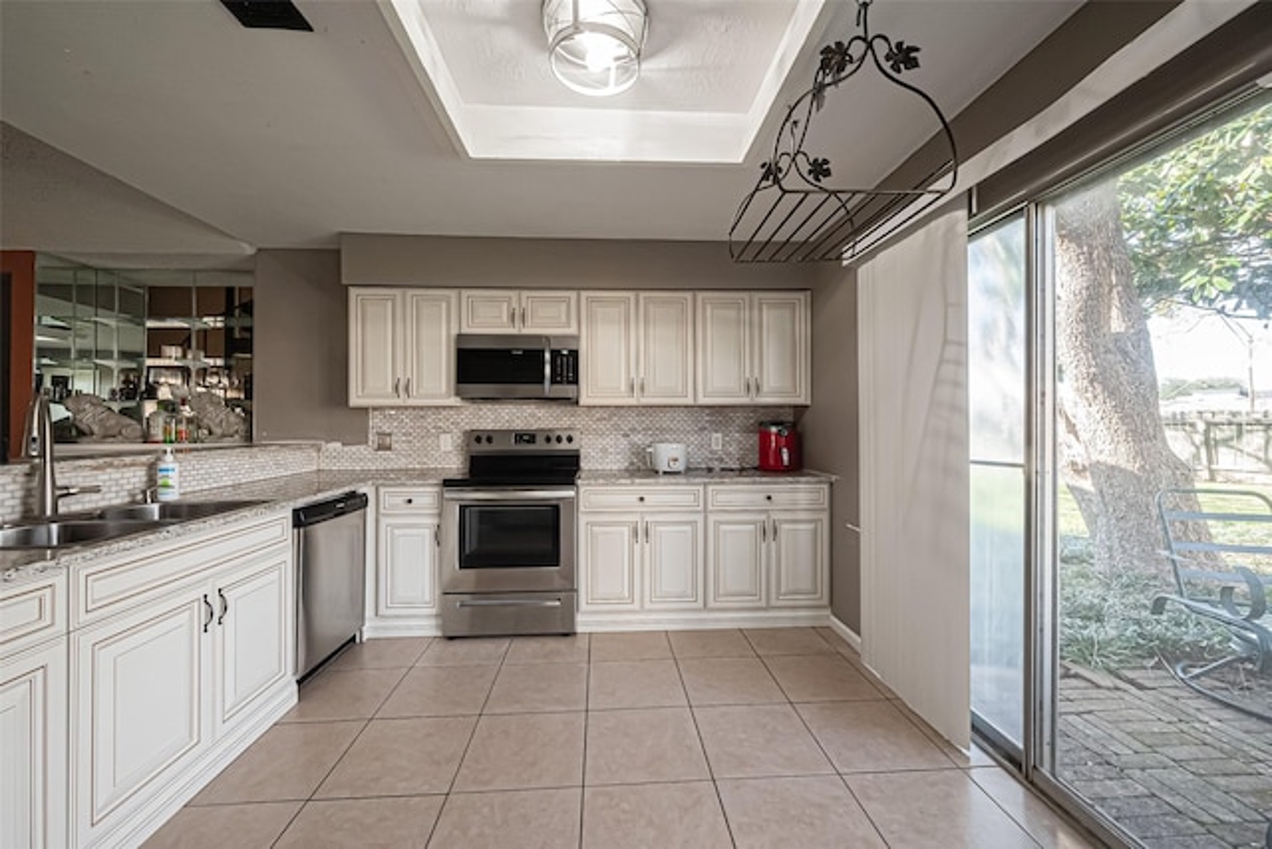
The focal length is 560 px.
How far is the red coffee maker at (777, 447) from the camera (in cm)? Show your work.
Edges: (780, 421), (780, 472)
True size ≈ 34.2 cm
Apparent size = 472 - 421 = 51 px
Depth = focal length * true size / apparent size = 560 * 34.2 / 51 = 375.5 cm
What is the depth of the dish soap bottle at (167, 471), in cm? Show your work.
Edges: (166, 447), (168, 501)
True size ≈ 22.5 cm
Apparent size = sqrt((168 - 166)^2 + (501 - 447)^2) = 54 px
Depth = focal length * true size / apparent size = 560 * 22.5 / 54 = 233.3 cm
